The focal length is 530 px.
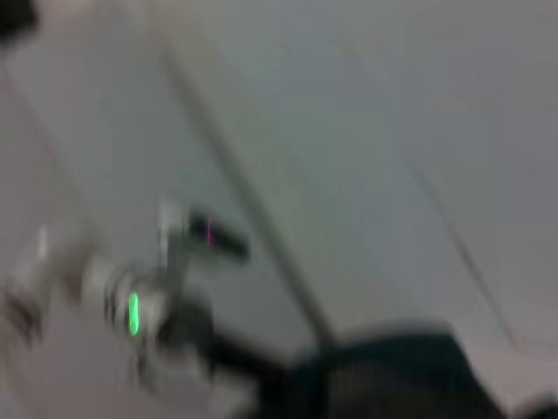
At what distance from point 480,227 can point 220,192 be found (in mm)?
647

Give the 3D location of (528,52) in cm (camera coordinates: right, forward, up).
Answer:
(18.1, 39.6, 11.7)

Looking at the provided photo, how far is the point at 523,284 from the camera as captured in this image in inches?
20.89

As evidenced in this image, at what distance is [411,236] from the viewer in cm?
63.7

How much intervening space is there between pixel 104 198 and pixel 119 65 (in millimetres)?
276

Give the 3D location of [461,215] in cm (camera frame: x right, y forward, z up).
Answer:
(18.3, 54.8, -0.4)

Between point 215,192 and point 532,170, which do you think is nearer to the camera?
point 532,170

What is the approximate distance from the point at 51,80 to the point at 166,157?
11.15 inches

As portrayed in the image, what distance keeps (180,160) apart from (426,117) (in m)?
0.679

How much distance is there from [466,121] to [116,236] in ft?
2.743

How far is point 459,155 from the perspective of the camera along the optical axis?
0.506 m

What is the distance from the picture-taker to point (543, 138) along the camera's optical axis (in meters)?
0.427

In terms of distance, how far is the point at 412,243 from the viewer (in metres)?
0.643

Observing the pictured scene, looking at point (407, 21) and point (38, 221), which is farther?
point (38, 221)

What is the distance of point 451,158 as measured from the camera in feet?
1.693

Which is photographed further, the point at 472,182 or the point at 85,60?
the point at 85,60

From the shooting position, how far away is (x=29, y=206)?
1.120m

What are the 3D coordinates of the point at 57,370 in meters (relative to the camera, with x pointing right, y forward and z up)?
(-0.488, 1.146, -0.343)

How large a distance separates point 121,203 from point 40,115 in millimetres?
246

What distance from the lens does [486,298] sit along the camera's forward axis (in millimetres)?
588

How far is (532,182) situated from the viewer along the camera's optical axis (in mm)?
458
